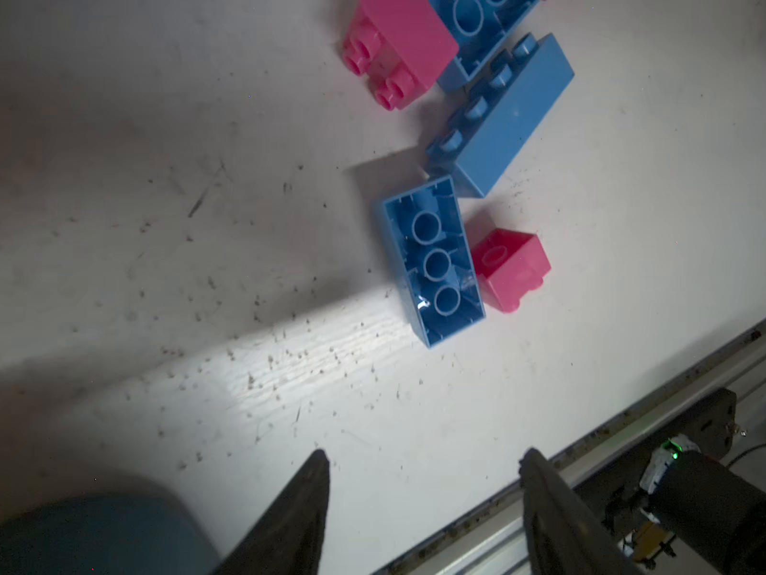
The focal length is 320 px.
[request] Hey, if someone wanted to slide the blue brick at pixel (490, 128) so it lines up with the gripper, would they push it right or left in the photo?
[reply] left
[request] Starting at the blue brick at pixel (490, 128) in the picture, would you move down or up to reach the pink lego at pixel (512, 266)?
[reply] down
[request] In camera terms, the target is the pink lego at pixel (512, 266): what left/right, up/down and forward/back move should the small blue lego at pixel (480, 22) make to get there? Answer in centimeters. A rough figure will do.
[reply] right: 2 cm / down: 9 cm / forward: 2 cm
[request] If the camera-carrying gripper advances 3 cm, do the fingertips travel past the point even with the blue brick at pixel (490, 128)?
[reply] no
